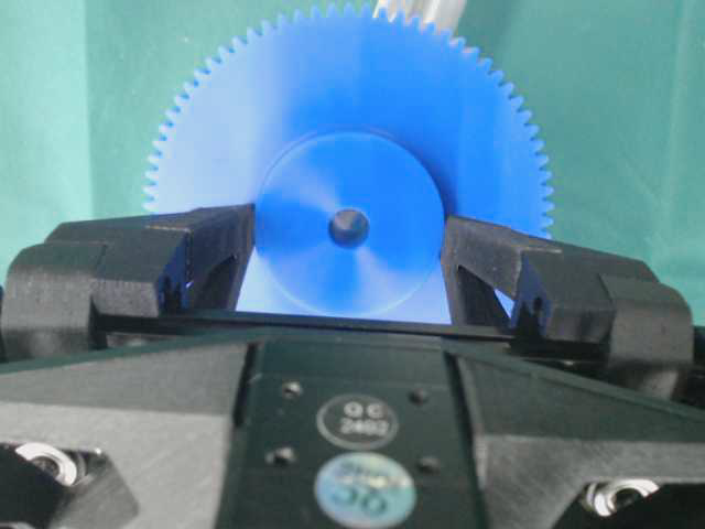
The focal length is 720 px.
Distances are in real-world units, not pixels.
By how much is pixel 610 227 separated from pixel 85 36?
0.231 m

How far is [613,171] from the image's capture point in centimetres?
30.5

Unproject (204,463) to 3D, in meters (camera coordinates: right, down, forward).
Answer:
(-0.017, 0.022, 0.085)

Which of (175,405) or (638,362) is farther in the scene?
(638,362)

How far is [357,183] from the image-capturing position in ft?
0.580

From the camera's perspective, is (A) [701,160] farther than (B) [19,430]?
Yes

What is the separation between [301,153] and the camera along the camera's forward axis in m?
0.175

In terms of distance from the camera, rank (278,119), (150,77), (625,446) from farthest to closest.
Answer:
(150,77)
(278,119)
(625,446)

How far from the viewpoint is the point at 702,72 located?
0.297m

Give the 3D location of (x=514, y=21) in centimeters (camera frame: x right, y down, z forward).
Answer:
(6.7, -10.2, 28.8)

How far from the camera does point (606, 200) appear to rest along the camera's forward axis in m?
0.307

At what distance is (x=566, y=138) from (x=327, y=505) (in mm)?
260

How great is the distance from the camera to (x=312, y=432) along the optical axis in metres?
0.081

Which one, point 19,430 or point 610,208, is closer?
point 19,430

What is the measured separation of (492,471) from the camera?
0.084 meters

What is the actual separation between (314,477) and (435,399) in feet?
0.066

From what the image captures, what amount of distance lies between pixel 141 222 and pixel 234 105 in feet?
0.174

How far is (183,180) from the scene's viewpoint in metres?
0.180

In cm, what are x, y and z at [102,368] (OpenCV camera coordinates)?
(-3.2, 1.2, 9.3)

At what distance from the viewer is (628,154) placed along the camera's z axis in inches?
11.94

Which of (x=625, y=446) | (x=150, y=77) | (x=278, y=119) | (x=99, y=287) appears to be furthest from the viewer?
(x=150, y=77)

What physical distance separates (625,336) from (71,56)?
0.246 m

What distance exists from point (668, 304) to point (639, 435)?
38mm
